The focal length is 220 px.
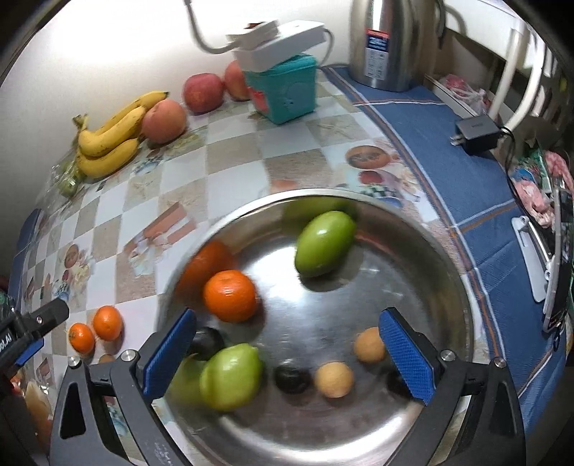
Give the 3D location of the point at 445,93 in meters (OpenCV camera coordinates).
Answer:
(0.354, -0.341, 0.300)

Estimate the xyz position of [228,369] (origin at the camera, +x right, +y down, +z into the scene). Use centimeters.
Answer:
(-3.7, 8.0, 12.4)

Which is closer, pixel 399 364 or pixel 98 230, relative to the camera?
pixel 399 364

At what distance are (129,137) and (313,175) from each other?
12.35 inches

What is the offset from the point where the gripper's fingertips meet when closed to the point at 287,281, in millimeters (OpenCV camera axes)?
(0, -8, 47)

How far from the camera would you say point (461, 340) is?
0.368 ft

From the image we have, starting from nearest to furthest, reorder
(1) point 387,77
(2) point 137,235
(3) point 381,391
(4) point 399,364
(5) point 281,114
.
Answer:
(4) point 399,364
(3) point 381,391
(2) point 137,235
(5) point 281,114
(1) point 387,77

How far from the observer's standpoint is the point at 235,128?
0.885 feet

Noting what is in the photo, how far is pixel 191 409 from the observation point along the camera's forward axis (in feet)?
0.391

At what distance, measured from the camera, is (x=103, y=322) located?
0.485 feet

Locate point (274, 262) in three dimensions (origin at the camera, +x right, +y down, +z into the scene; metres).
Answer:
(-0.010, 0.013, 0.184)

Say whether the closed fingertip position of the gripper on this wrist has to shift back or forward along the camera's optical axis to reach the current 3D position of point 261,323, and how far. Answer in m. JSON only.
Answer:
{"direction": "forward", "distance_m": 0.036}

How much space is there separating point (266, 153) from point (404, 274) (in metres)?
0.192

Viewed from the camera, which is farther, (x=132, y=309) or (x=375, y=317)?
(x=132, y=309)

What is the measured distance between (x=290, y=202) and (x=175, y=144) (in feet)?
0.752

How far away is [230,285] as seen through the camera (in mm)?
146

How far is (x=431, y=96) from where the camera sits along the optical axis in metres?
0.285

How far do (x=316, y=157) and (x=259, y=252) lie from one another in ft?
0.409

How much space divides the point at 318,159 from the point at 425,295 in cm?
17.3

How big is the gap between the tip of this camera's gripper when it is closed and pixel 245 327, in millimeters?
56

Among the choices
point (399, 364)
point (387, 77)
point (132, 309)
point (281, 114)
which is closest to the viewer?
point (399, 364)

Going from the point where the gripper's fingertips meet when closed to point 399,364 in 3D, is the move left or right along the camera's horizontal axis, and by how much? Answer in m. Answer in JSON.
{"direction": "right", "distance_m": 0.051}

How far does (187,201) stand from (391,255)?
0.695 ft

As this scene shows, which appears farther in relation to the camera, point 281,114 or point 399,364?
point 281,114

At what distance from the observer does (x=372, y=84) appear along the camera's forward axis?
29.2cm

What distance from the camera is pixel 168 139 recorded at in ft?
0.892

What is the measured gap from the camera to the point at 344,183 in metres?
0.208
